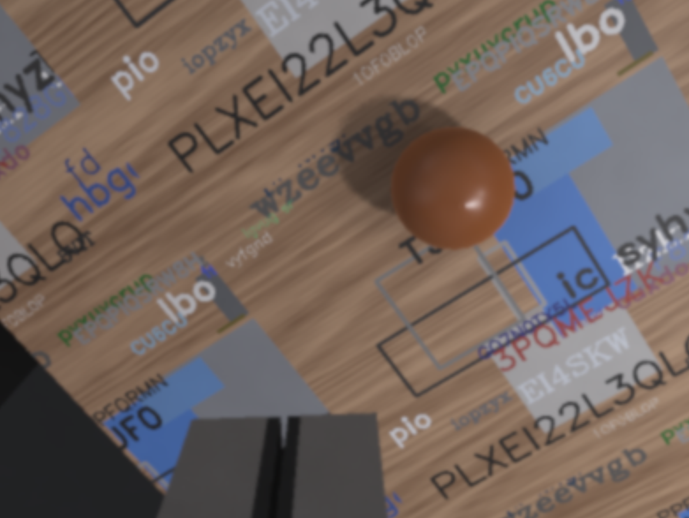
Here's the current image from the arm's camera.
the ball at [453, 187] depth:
276 millimetres.
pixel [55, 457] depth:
1372 millimetres.
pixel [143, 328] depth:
364 millimetres.
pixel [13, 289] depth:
357 millimetres.
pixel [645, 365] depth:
369 millimetres.
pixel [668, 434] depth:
385 millimetres.
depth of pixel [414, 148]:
290 millimetres.
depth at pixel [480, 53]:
309 millimetres.
